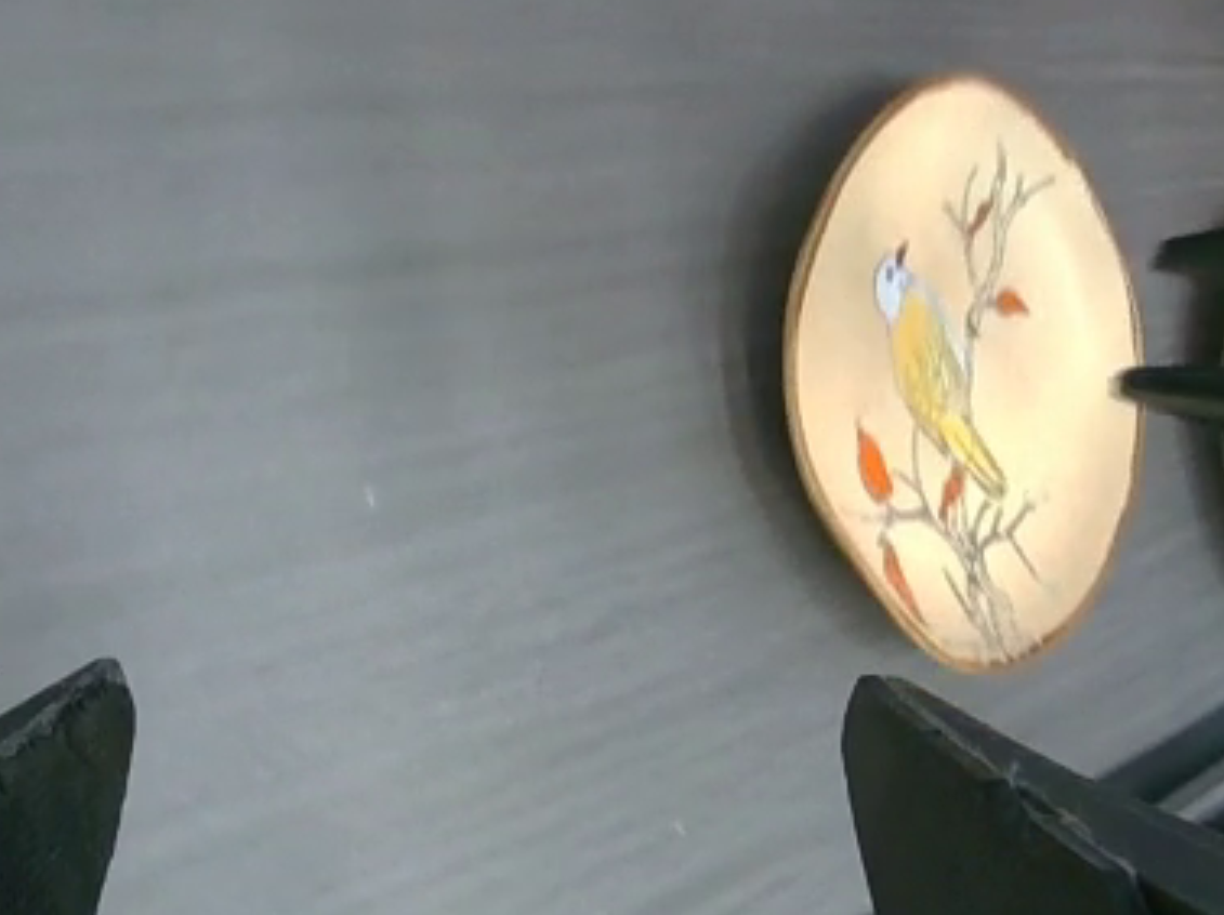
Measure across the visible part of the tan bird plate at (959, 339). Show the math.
True span ≈ 19.8 cm
Edges: (962, 79), (962, 666)
Span in pixels = 666 − 79 = 587 px
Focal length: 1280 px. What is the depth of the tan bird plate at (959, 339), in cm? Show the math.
Distance from the camera = focal length × true span ÷ span in pixels = 1280 × 19.8 ÷ 587 = 43.2 cm
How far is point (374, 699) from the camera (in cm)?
32.0
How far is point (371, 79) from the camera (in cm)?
32.0
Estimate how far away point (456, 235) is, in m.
0.335
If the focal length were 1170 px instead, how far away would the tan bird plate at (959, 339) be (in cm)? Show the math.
Distance from the camera = focal length × true span ÷ span in pixels = 1170 × 19.8 ÷ 587 = 39.5 cm
